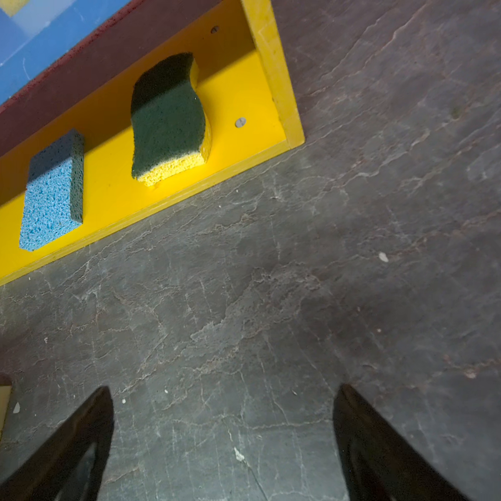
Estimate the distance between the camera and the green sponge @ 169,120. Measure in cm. 23.4 centimeters.
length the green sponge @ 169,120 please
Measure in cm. 11.2 centimeters.
